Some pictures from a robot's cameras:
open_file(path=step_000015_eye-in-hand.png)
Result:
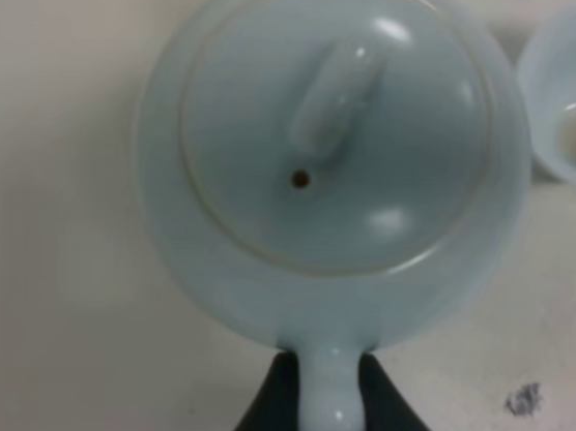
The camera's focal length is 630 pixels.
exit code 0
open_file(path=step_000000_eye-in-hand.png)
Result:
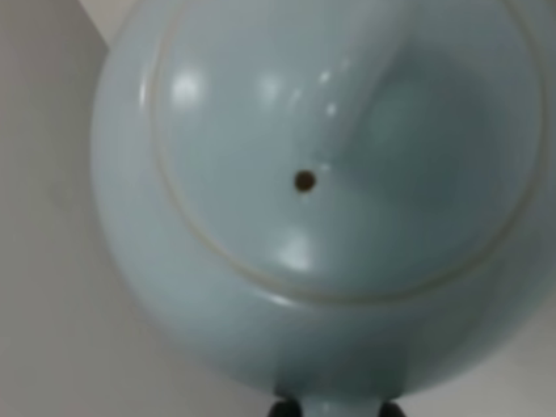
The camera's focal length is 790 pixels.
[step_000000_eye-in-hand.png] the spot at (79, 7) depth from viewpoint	32 cm
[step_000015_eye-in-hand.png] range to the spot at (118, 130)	23 cm
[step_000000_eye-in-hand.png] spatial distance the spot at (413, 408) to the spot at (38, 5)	22 cm
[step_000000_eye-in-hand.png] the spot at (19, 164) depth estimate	33 cm
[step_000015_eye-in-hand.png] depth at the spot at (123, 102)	24 cm
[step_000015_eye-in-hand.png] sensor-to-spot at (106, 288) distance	23 cm
